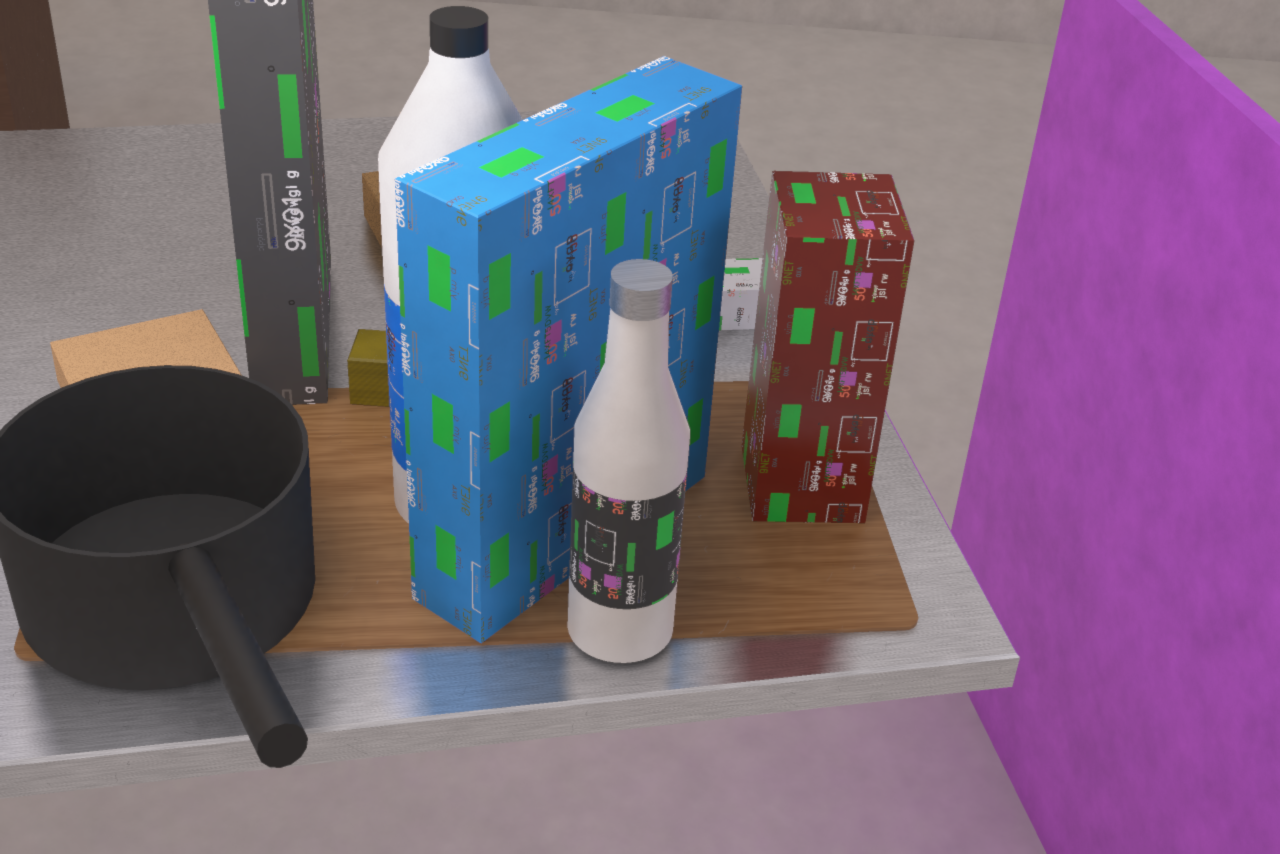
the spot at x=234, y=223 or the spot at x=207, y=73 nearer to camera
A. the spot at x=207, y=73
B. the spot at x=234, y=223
B
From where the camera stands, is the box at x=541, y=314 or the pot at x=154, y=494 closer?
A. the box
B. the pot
A
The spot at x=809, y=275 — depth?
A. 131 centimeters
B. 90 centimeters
B
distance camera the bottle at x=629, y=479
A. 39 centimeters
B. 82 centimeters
B
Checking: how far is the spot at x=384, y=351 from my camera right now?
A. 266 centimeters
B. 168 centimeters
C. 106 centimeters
C
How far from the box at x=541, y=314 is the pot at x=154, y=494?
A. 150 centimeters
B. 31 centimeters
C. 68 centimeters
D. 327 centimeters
B
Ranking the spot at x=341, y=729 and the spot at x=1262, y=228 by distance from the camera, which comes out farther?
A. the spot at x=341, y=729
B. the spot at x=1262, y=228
B
